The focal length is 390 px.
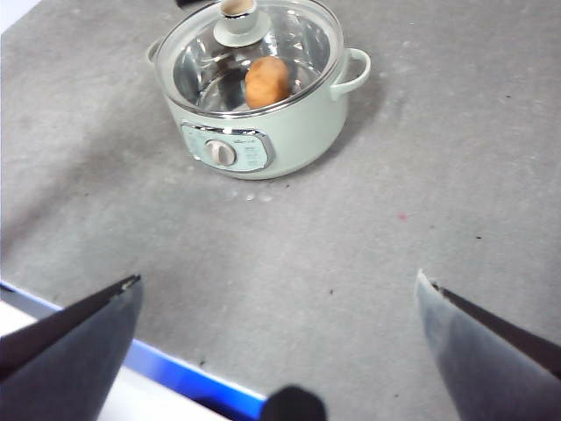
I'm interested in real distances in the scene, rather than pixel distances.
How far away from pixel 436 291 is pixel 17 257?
23.35 inches

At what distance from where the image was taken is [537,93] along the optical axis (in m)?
0.575

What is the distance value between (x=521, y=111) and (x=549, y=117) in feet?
0.118

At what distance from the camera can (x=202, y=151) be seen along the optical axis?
0.499 m

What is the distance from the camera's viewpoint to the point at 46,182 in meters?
0.610

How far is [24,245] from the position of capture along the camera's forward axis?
1.813ft

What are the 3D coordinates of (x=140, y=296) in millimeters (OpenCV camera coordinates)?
(-47, 28, 128)

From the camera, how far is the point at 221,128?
462 millimetres

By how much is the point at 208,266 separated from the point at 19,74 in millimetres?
602

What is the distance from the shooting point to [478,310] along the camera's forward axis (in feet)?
0.356

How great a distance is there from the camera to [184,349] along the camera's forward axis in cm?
44.7

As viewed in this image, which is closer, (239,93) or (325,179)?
(325,179)

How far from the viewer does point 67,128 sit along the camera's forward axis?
67.0cm

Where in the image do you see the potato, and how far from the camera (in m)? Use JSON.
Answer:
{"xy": [266, 82], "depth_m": 0.519}

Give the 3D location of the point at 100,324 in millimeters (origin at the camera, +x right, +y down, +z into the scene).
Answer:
(-47, 29, 101)

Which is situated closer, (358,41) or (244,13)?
(244,13)

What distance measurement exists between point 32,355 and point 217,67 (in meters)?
0.573

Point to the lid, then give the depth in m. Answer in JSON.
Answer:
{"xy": [289, 45], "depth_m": 0.569}

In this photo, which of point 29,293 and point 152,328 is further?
point 29,293

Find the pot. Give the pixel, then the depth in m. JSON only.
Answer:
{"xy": [262, 131], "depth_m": 0.459}
